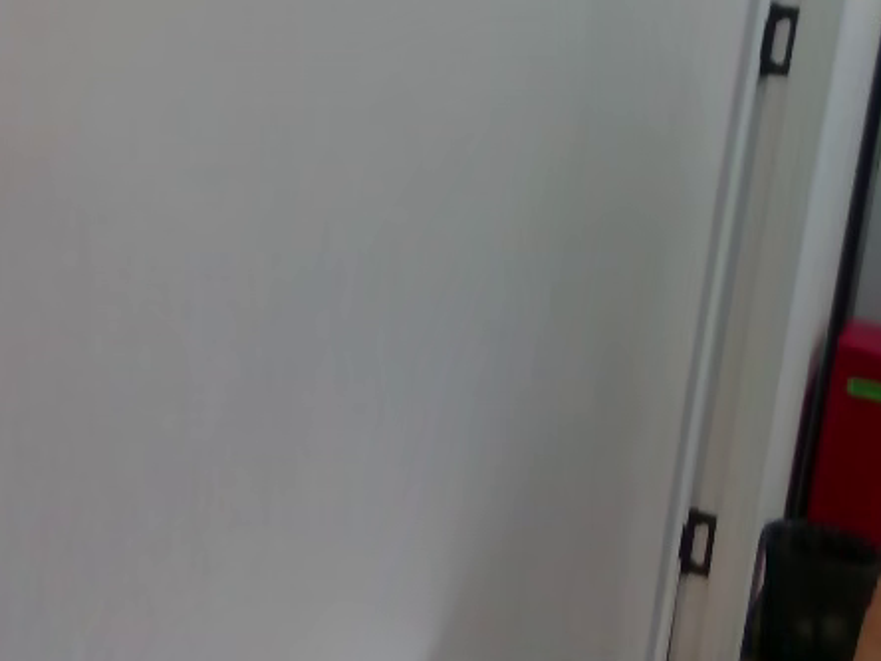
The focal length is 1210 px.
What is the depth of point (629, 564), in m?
1.123
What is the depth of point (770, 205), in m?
1.820
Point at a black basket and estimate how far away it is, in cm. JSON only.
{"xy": [818, 622], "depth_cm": 208.4}
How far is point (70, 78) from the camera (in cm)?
34.9
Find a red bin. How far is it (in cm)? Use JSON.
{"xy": [866, 429], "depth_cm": 253.0}
